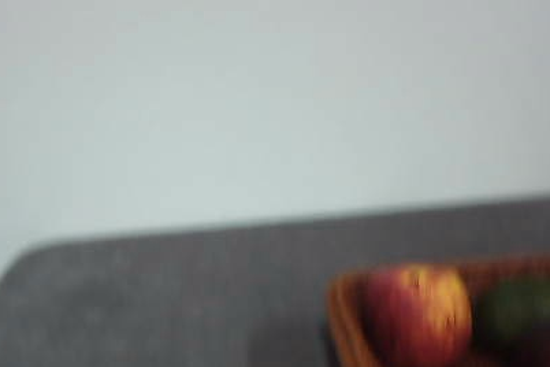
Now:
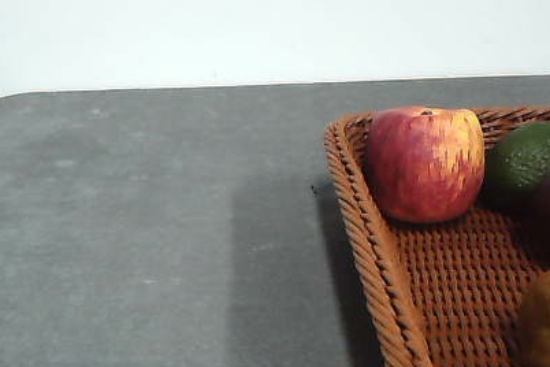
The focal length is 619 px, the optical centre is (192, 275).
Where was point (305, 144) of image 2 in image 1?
[311, 285]
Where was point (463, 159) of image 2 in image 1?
[450, 322]
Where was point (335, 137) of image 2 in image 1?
[335, 300]
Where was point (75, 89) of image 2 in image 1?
[99, 236]
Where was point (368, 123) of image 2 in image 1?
[364, 286]
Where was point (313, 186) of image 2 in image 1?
[321, 330]
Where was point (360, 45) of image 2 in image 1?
[355, 184]
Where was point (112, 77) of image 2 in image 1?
[132, 224]
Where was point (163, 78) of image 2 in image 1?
[178, 222]
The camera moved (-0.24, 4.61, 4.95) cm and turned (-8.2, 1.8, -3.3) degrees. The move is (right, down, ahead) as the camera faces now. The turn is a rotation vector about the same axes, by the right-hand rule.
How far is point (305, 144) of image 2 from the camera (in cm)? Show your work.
In image 1: (311, 285)
Lens distortion: small
With the camera's turn undone = (311, 285) rotated by (8.2, -1.8, 3.3) degrees = (293, 203)
Disparity in y = 203 - 144 = 59 px
Pixels from centre = 203 - 275 = -72 px
Depth = (focal length × move down - pixels from centre × move ahead) / disparity = (619 × 4.61 - (-72) × 4.95) / 59 = (2853.59 - (-356.4)) / 59 = 3209.99 / 59 = 54.4 cm
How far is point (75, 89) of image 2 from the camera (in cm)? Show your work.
In image 1: (99, 236)
Lens distortion: small
With the camera's turn undone = (99, 236) rotated by (8.2, -1.8, 3.3) degrees = (82, 139)
Disparity in y = 139 - 89 = 50 px
Pixels from centre = 139 - 275 = -136 px
Depth = (focal length × move down - pixels from centre × move ahead) / disparity = (619 × 4.61 - (-136) × 4.95) / 50 = (2853.59 - (-673.2)) / 50 = 3526.79 / 50 = 70.5 cm
